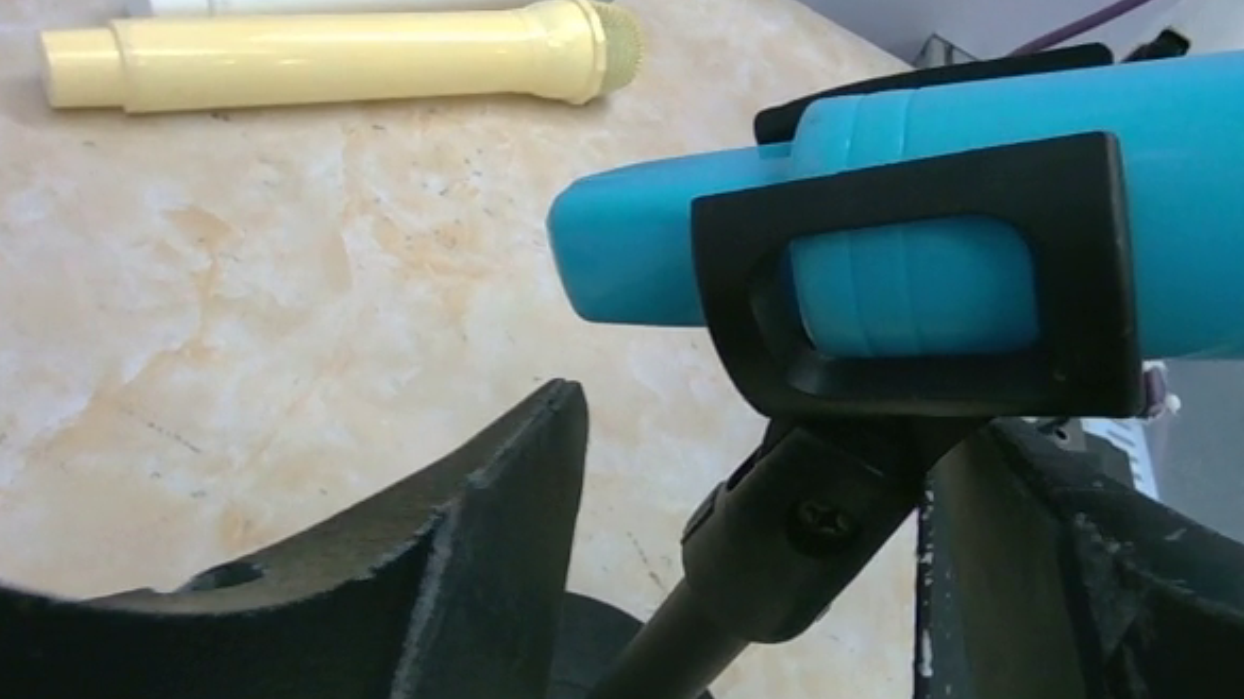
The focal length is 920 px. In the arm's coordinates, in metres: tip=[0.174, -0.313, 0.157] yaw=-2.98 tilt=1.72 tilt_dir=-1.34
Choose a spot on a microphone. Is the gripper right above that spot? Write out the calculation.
Microphone: at (558, 47)
Where the gripper would land: (757, 405)
Offset right in the picture ≈ -0.052 m
Offset up in the picture ≈ 0.278 m
Picture right, in the arm's axes = (cos(yaw), sin(yaw)) = (cos(-2.98), sin(-2.98)) = (-0.987, -0.161)
Picture up, in the arm's axes = (-sin(yaw), cos(yaw)) = (0.161, -0.987)
Move = offset right × picture right + offset up × picture up = -0.052 × (-0.987, -0.161) + 0.278 × (0.161, -0.987) = (0.096, -0.266) m
Goal = tip + move = (0.174, -0.313) + (0.096, -0.266) = (0.270, -0.579) m
Length of the move = √(0.096² + (-0.266)²) = 0.283 m
Lined up (within 0.02 m)? 0.283 ≥ 0.02, so no
